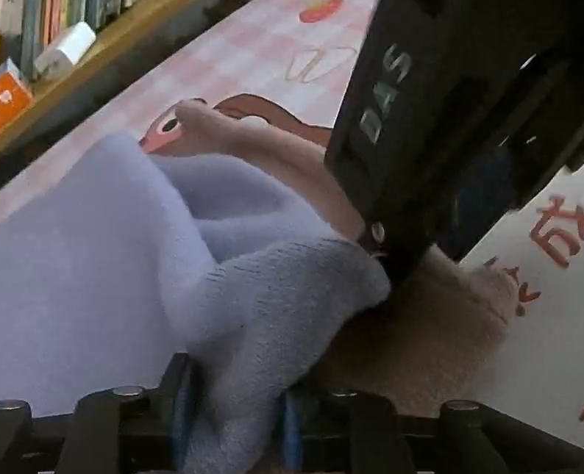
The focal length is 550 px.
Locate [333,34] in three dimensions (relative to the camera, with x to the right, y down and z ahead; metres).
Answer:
(0.030, -0.138, 0.356)

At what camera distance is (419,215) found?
0.11 metres

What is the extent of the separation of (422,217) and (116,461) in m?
0.07

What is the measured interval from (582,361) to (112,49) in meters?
0.46

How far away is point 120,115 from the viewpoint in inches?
17.06

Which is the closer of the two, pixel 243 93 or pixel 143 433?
pixel 143 433

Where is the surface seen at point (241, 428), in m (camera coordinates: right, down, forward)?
(-0.011, 0.044, 0.121)

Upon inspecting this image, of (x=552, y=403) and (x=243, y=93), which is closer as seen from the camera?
(x=552, y=403)

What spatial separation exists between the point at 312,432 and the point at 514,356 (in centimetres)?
9.1

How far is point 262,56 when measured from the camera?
0.38 metres

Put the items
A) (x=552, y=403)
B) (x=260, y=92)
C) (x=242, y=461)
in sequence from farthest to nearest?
1. (x=260, y=92)
2. (x=552, y=403)
3. (x=242, y=461)

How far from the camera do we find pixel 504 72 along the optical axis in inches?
3.17

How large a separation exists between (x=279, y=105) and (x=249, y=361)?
22.9 cm

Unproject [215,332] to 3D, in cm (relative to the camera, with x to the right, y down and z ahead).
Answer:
(-1.8, 2.3, 12.8)

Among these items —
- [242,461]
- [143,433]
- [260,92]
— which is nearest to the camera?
[143,433]

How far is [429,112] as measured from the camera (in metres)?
0.09

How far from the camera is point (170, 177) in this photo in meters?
0.24

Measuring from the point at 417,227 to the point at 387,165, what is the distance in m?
0.02

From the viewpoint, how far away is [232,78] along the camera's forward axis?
0.38m

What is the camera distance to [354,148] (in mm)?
103

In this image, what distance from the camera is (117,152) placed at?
10.39 inches

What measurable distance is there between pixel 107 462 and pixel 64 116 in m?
0.64
